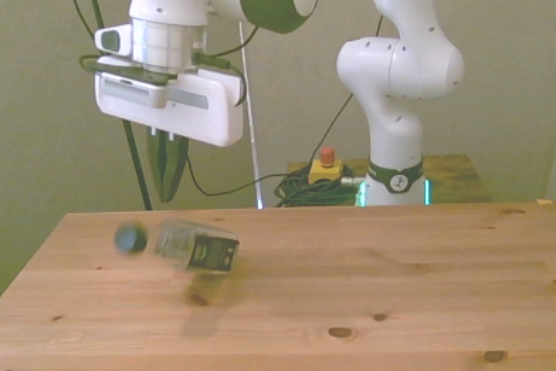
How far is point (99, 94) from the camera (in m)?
0.686
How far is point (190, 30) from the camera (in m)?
0.599
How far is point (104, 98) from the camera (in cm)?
68.7
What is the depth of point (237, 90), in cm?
61.7
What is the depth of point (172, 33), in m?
0.591
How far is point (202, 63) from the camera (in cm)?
62.4
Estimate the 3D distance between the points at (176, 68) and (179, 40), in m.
0.036
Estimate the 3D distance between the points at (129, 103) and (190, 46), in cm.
12.0
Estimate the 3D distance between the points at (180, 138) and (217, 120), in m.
0.069
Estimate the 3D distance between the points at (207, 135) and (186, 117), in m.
0.034
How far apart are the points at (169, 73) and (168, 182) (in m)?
0.142
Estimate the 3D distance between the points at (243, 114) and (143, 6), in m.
0.152
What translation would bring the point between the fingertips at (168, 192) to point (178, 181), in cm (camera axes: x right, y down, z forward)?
1.5, -1.4, -0.8
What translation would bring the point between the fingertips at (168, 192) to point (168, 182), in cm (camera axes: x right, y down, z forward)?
0.6, -1.1, -2.1
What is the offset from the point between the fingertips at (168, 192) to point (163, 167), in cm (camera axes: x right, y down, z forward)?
0.2, -3.0, -2.8
